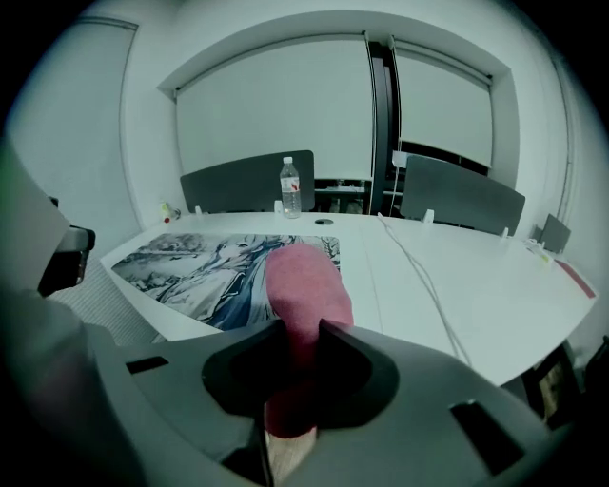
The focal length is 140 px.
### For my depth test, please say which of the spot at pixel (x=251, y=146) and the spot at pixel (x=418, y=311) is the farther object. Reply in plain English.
Comparing the spot at pixel (x=418, y=311) and the spot at pixel (x=251, y=146), the more distant object is the spot at pixel (x=251, y=146).

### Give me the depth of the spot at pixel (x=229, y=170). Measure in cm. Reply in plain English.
The distance between the lens and the spot at pixel (x=229, y=170) is 58.9 cm.

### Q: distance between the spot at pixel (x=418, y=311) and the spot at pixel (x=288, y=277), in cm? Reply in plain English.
The 3D distance between the spot at pixel (x=418, y=311) and the spot at pixel (x=288, y=277) comes to 20.5 cm.

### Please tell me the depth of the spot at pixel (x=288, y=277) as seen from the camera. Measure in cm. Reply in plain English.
The camera is separated from the spot at pixel (x=288, y=277) by 11.1 cm.

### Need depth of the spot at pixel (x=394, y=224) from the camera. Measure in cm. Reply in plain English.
Seen from the camera, the spot at pixel (x=394, y=224) lies at a depth of 46.2 cm.

